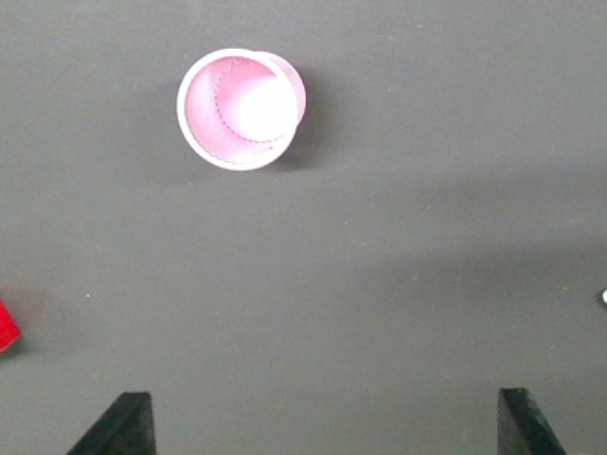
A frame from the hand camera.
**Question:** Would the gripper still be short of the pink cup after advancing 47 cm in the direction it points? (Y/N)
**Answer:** N

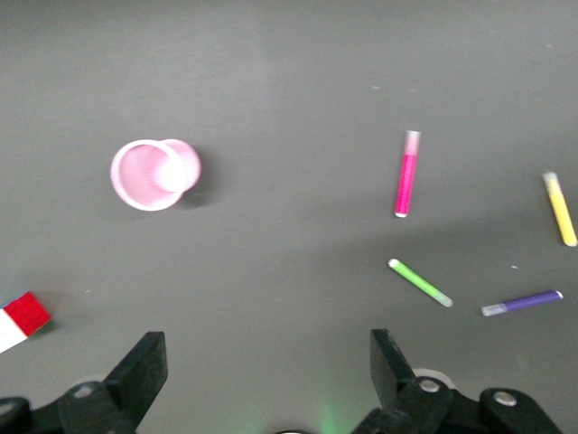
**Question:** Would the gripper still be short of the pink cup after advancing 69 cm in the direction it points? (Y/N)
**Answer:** N

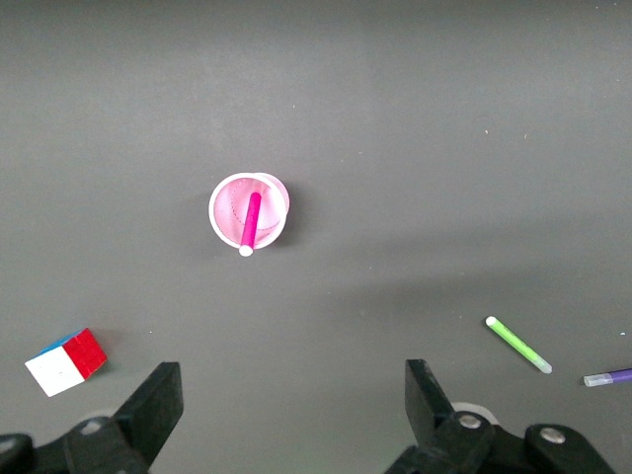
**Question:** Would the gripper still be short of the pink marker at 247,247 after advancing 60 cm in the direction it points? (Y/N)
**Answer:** N

